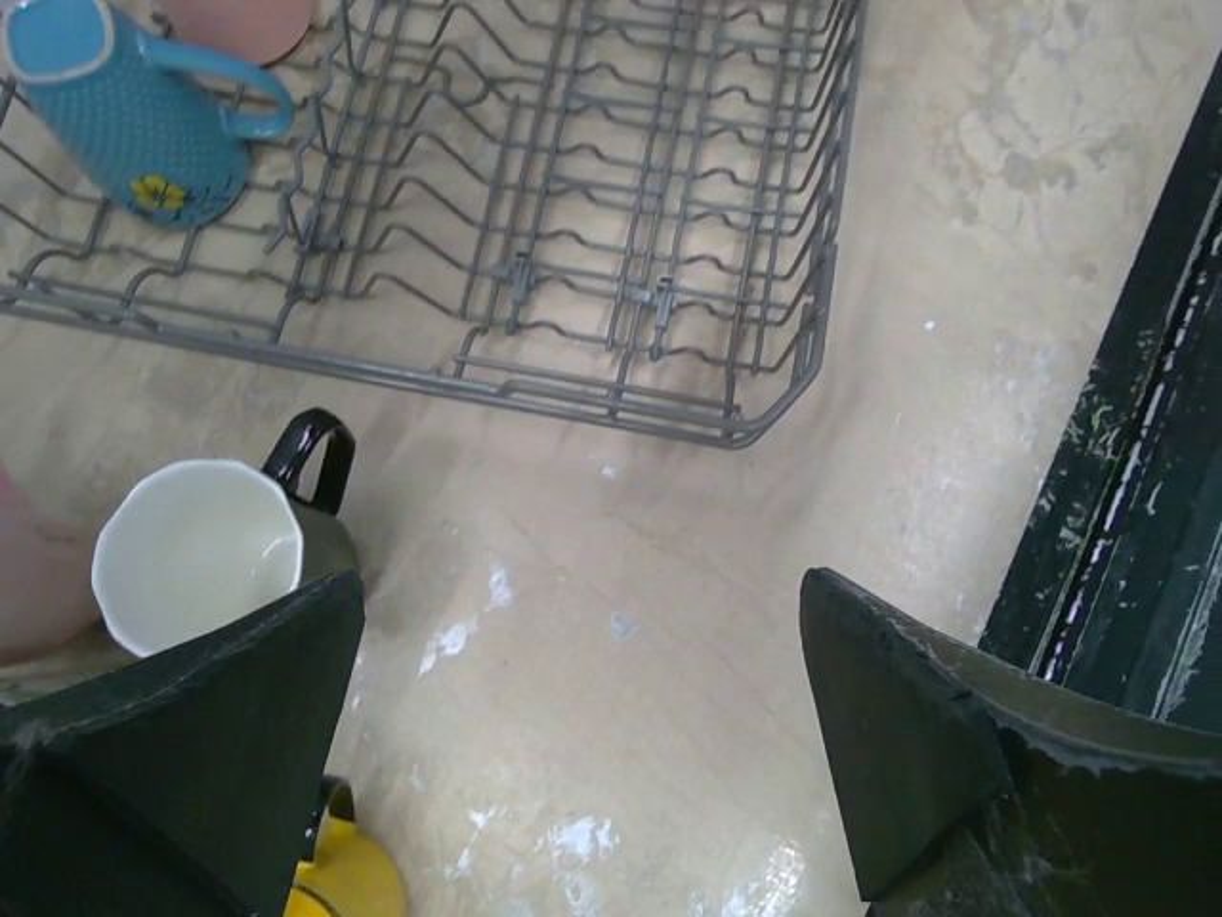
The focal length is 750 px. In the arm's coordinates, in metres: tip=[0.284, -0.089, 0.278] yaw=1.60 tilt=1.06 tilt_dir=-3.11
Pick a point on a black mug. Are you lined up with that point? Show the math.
Black mug: at (201, 553)
Where the gripper would land if lowered vertically: (607, 618)
Gap right in the picture ≈ -0.193 m
Gap up in the picture ≈ 0.029 m
Picture right, in the arm's axes = (cos(yaw), sin(yaw)) = (cos(1.60), sin(1.60)) = (-0.029, 1.000)
Picture up, in the arm's axes = (-sin(yaw), cos(yaw)) = (-1.000, -0.029)
Move = gap right × picture right + gap up × picture up = -0.193 × (-0.029, 1.000) + 0.029 × (-1.000, -0.029) = (-0.023, -0.194) m
Goal = tip + move = (0.284, -0.089) + (-0.023, -0.194) = (0.261, -0.283) m
Distance to move = √((-0.023)² + (-0.194)²) = 0.195 m
Lined up (within 0.02 m)? 0.195 ≥ 0.02, so no
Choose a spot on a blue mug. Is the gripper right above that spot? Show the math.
Blue mug: at (121, 107)
Where the gripper would land if lowered vertically: (607, 618)
Gap right in the picture ≈ -0.231 m
Gap up in the picture ≈ 0.238 m
Picture right, in the arm's axes = (cos(yaw), sin(yaw)) = (cos(1.60), sin(1.60)) = (-0.029, 1.000)
Picture up, in the arm's axes = (-sin(yaw), cos(yaw)) = (-1.000, -0.029)
Move = gap right × picture right + gap up × picture up = -0.231 × (-0.029, 1.000) + 0.238 × (-1.000, -0.029) = (-0.231, -0.238) m
Goal = tip + move = (0.284, -0.089) + (-0.231, -0.238) = (0.053, -0.327) m
Distance to move = √((-0.231)² + (-0.238)²) = 0.332 m
Lined up (within 0.02 m)? 0.332 ≥ 0.02, so no
